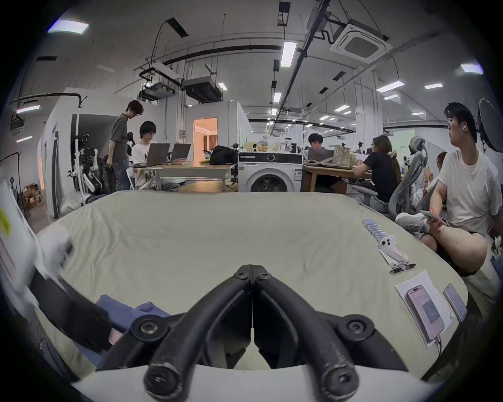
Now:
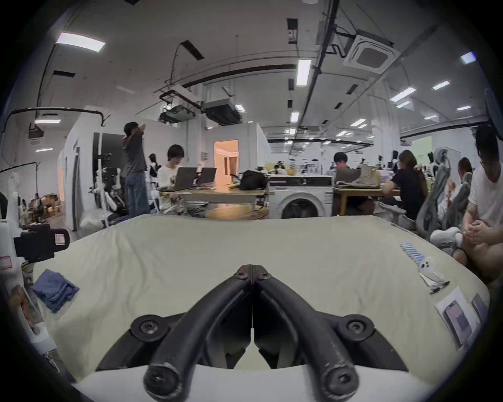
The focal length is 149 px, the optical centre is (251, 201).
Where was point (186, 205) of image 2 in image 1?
[159, 181]
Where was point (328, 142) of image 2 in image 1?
[311, 125]
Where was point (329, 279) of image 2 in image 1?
[276, 243]
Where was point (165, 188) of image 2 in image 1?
[138, 164]
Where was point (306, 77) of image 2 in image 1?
[291, 59]
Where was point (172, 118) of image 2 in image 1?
[151, 95]
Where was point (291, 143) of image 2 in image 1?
[272, 123]
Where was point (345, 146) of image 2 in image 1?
[328, 131]
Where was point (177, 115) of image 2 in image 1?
[157, 92]
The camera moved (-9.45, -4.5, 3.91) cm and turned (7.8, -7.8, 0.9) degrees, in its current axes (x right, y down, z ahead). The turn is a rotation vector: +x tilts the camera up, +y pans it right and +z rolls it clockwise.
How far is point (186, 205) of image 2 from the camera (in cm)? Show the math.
Same point in image 1: (159, 181)
Lens distortion: too large to triangulate
Estimated depth ~ 158.7 cm
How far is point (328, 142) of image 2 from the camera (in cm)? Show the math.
Same point in image 1: (311, 125)
Lens distortion: too large to triangulate
Estimated depth ~ 671.0 cm
